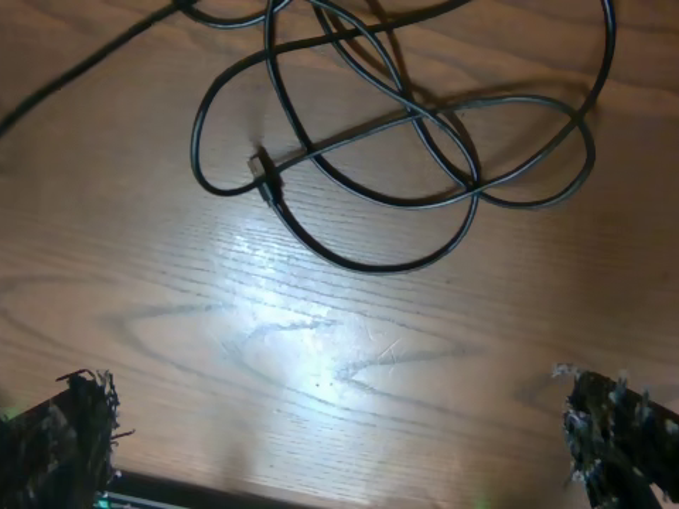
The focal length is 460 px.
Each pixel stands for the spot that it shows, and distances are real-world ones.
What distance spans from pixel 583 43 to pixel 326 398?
0.309 metres

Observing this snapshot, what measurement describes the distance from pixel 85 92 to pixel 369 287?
0.788 ft

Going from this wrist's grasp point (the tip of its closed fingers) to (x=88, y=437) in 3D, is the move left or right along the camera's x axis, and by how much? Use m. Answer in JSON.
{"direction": "left", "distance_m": 0.045}

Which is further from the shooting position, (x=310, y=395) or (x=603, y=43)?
(x=310, y=395)

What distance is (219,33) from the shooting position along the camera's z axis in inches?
11.27

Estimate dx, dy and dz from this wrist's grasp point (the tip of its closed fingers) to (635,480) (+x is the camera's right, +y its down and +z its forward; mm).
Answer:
(54, 5, -14)

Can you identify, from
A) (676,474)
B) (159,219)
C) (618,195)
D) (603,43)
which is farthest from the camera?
(159,219)

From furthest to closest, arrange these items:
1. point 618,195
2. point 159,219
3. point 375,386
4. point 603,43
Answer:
point 375,386
point 159,219
point 618,195
point 603,43

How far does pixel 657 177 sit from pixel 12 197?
454 mm

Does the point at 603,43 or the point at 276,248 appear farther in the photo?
the point at 276,248

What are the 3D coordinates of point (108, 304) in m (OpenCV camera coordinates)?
(-0.188, 0.041, 0.366)

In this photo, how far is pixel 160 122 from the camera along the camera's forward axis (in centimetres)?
30.9

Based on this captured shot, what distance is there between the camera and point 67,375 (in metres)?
0.396

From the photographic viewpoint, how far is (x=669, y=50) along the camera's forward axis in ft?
0.887

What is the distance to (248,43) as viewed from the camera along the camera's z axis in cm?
28.7

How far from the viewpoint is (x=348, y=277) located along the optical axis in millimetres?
340

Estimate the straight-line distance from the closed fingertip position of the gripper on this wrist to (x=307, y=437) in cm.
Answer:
32.9

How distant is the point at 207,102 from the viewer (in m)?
0.301

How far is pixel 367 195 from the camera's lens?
0.315 m

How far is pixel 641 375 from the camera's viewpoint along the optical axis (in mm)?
349

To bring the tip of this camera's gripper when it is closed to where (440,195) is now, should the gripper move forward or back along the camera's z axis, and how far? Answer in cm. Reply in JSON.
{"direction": "forward", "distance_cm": 21.8}

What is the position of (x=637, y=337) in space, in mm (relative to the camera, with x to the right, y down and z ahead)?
(217, 60, 338)

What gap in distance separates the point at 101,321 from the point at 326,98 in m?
0.256

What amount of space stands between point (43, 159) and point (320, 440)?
31.3 centimetres

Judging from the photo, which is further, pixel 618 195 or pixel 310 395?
pixel 310 395

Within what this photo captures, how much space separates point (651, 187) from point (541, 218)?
70mm

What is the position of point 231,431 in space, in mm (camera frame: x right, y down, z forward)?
(-96, 157, 403)
